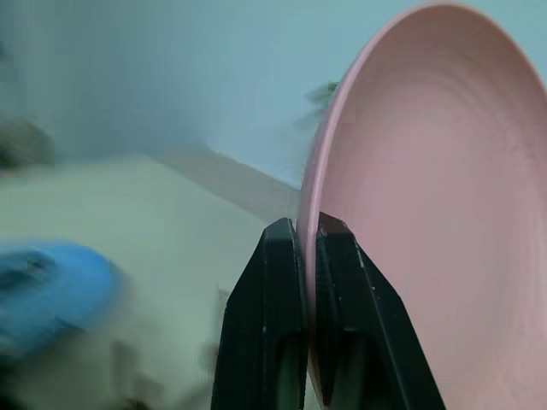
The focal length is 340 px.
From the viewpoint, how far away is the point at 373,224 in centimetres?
12.6

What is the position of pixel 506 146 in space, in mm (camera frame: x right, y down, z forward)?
(124, -31, 174)

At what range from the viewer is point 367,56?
0.092 meters

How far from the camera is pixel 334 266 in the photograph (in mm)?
68

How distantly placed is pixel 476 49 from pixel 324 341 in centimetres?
14.3

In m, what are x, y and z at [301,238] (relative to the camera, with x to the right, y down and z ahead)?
(0.008, 0.008, 0.079)

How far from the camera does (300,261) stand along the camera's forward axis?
0.073 metres

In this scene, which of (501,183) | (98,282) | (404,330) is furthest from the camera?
(98,282)

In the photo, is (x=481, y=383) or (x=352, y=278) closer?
(x=352, y=278)

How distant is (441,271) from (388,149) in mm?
62

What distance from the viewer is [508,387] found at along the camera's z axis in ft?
0.508

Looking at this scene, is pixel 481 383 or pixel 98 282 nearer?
pixel 481 383

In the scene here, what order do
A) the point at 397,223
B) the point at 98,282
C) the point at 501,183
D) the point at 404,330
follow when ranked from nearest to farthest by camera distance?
the point at 404,330
the point at 397,223
the point at 501,183
the point at 98,282

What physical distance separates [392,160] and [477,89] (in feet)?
0.214

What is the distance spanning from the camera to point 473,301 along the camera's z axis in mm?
160

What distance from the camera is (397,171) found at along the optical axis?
13.5cm

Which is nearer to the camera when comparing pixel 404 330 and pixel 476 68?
pixel 404 330

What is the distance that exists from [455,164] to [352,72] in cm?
9.7

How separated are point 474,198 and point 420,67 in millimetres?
73

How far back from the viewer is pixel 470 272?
16.1 cm

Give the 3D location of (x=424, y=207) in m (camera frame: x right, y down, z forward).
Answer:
(0.067, 0.000, 0.144)

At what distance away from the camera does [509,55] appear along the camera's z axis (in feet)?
0.488

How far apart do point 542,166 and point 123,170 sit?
0.829 metres
